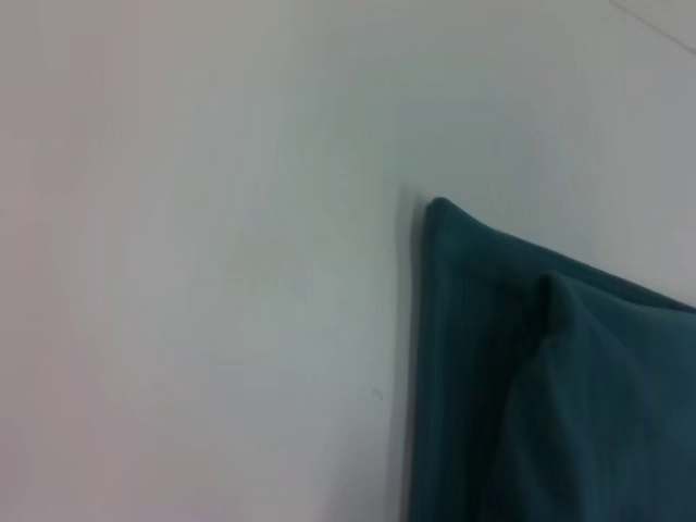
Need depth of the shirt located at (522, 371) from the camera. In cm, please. Approximately 21.3 centimeters.
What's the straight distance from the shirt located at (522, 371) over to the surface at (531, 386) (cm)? The distance is about 0.6 centimeters.
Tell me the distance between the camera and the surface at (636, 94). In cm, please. 34.0 centimeters or so.
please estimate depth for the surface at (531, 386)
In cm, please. 21.0 centimeters or so.
